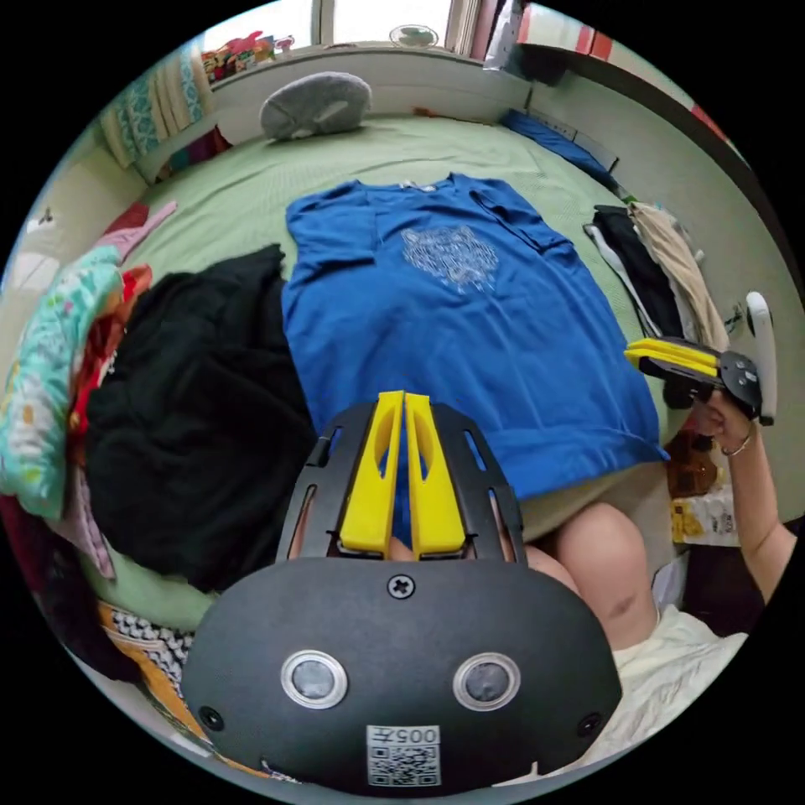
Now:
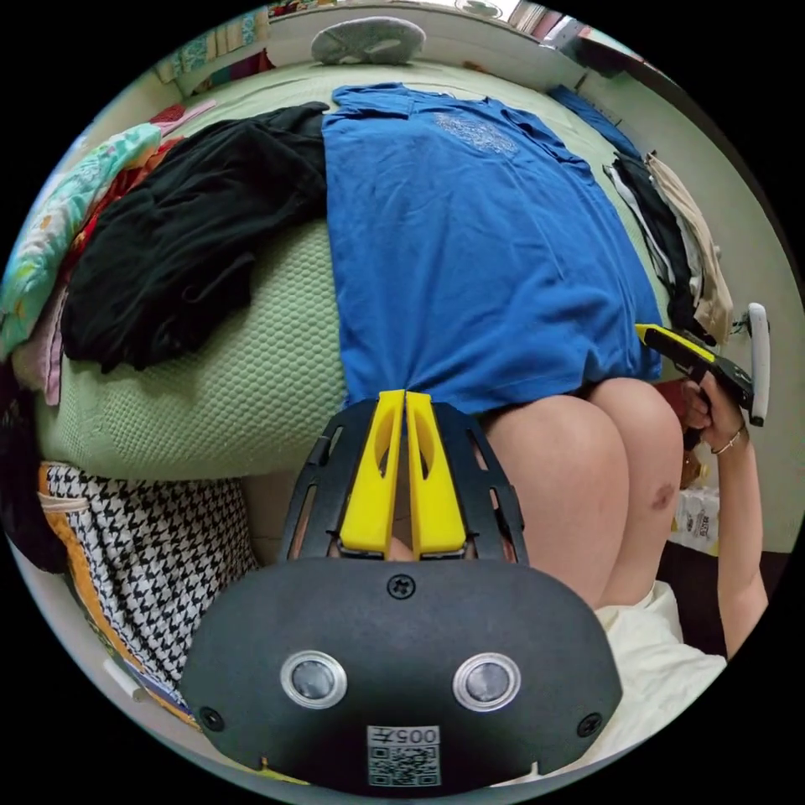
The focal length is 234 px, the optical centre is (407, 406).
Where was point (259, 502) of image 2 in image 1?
hidden
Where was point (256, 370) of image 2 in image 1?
hidden
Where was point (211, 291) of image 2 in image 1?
[255, 559]
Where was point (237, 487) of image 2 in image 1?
hidden
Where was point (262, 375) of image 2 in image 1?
hidden
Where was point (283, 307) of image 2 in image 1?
hidden
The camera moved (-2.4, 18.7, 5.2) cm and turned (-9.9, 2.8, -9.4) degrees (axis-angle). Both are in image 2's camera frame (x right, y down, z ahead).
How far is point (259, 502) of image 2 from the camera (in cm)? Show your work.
In image 1: hidden, so can't triangulate
Depth by eye ≈ 61.4 cm
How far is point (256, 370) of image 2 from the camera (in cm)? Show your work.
In image 1: hidden, so can't triangulate
Depth by eye ≈ 17.8 cm
